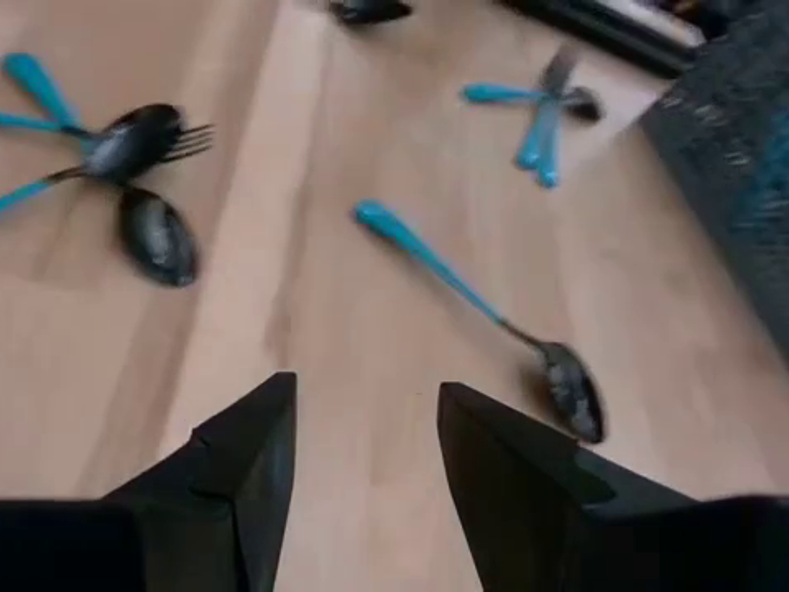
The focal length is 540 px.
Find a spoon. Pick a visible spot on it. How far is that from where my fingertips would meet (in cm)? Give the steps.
Where the fingertips would meet: at (371, 388), depth ≈ 10.9 cm
Spoon: at (574, 392), depth ≈ 29.9 cm
Forward = object depth − fingertip depth = 29.9 − 10.9 = 19.0 cm
Right of the fingertips ≈ 13.3 cm
Down from the fingertips ≈ 3.5 cm
Straight-line distance = √(forward² + right² + down²) = √(19.0² + 13.3² + 3.5²) = 23.5 cm
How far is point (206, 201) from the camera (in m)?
0.29
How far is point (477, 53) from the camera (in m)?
0.48
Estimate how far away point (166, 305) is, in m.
0.25
